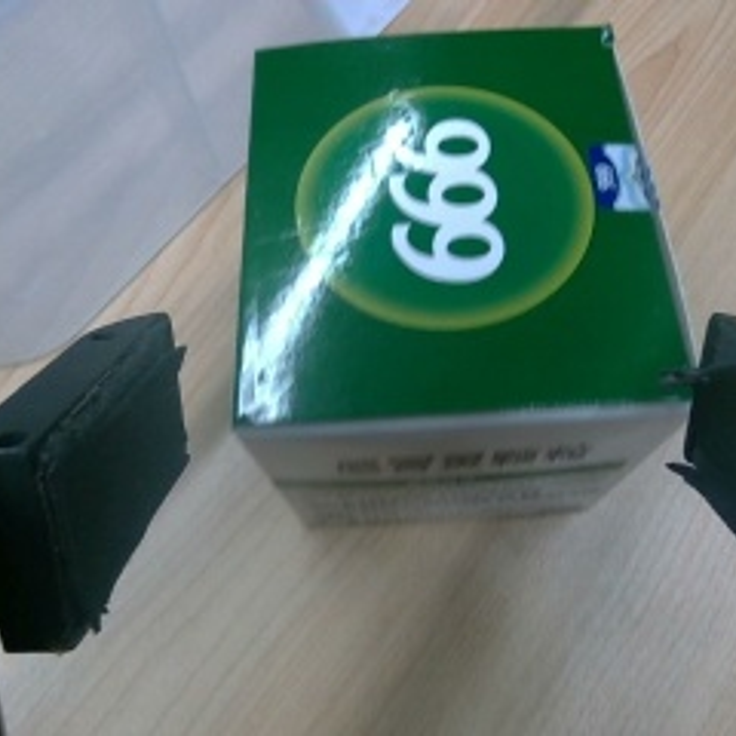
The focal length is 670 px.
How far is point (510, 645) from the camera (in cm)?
15.8
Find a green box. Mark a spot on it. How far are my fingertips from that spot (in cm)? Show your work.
Where the fingertips would meet: pixel (450, 406), depth ≈ 11.2 cm
Green box: pixel (464, 335), depth ≈ 11.0 cm
Ahead = object depth − fingertip depth = 11.0 − 11.2 = -0.2 cm
Right of the fingertips ≈ 0.2 cm
Down from the fingertips ≈ -1.2 cm
Straight-line distance = √(ahead² + right² + down²) = √((-0.2)² + 0.2² + (-1.2)²) = 1.2 cm
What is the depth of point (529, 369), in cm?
10.7
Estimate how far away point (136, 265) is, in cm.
20.9
